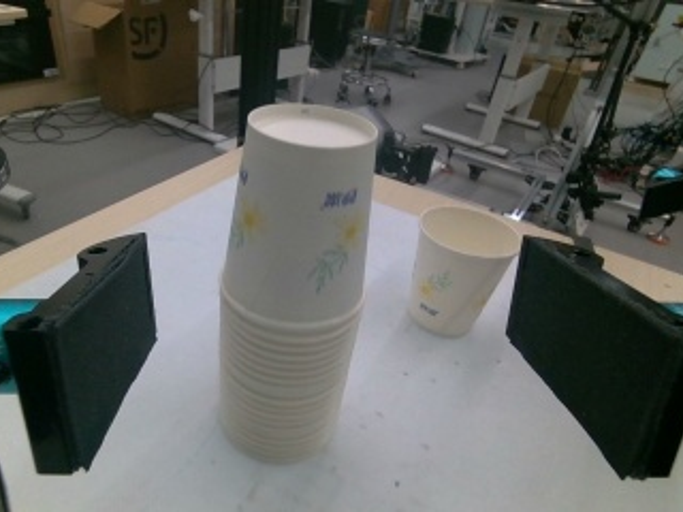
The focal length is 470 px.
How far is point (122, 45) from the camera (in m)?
2.207
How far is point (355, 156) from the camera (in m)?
0.173
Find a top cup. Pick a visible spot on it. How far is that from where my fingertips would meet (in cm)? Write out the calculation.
Where the fingertips would meet: pixel (329, 286), depth ≈ 11.4 cm
Top cup: pixel (295, 263), depth ≈ 18.9 cm
Ahead = object depth − fingertip depth = 18.9 − 11.4 = 7.5 cm
Right of the fingertips ≈ -0.8 cm
Down from the fingertips ≈ -0.4 cm
Straight-line distance = √(ahead² + right² + down²) = √(7.5² + (-0.8)² + (-0.4)²) = 7.6 cm
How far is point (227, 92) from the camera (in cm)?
260.3
